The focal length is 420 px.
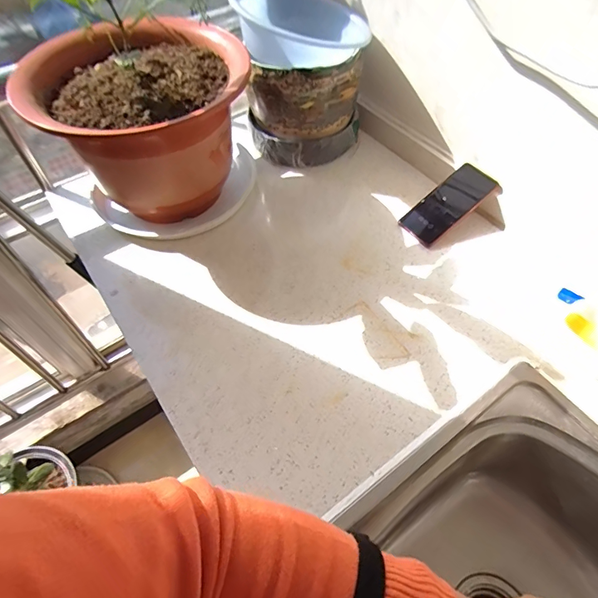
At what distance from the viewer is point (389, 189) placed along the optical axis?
0.77 m

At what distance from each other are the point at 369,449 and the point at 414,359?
0.14 m

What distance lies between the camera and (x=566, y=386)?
53.2cm

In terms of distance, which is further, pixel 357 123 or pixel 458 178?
pixel 357 123

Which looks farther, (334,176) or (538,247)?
(334,176)

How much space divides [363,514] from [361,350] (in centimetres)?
20.2

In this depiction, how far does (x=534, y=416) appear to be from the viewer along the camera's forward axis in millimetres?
514

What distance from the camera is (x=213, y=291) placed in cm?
63.7

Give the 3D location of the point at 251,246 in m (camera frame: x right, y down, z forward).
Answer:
(-0.076, -0.086, 0.682)

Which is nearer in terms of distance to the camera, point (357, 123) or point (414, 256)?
point (414, 256)

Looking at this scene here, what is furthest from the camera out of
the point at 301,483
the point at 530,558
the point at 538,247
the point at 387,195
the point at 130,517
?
the point at 387,195

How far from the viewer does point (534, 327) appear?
590mm

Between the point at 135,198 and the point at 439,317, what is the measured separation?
516mm

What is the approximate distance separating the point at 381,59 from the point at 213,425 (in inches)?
26.48

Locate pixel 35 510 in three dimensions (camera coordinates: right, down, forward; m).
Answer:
(-0.128, 0.103, 0.212)

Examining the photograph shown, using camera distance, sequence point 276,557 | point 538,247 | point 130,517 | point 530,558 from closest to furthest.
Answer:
point 130,517, point 276,557, point 530,558, point 538,247

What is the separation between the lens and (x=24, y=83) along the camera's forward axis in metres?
0.57

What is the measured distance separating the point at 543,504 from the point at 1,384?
4.670 feet

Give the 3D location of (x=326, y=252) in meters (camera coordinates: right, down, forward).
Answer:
(0.046, -0.077, 0.684)

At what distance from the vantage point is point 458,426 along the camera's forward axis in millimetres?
506

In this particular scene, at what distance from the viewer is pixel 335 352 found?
0.58 meters

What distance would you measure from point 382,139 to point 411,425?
0.56 meters

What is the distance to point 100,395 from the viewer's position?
126.1 cm
